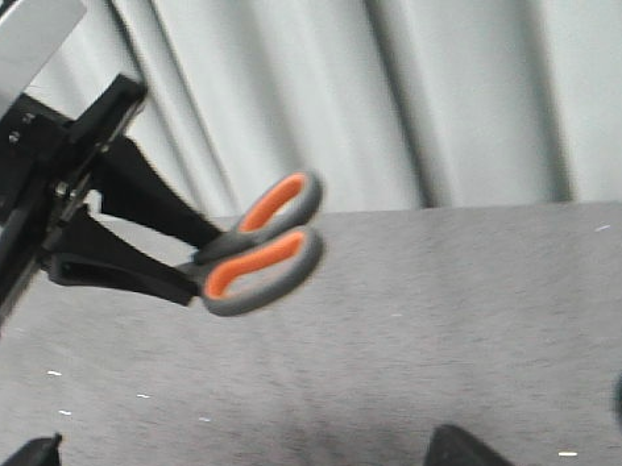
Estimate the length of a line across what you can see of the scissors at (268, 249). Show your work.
Physical size ≈ 7.3 cm
Endpoints: (204, 305), (318, 207)
Size in the image = √((318 − 204)² + (305 − 207)²) = 150 px
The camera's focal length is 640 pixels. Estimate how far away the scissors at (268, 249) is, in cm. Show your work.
Distance from the camera = focal length × physical size / size in the image = 640 × 7.3 / 150 = 31.1 cm
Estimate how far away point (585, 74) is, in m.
0.557
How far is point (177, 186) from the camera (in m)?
0.911
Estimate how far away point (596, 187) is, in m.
0.612
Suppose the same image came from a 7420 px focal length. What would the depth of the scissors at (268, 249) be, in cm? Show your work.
Distance from the camera = focal length × physical size / size in the image = 7420 × 7.3 / 150 = 361.1 cm
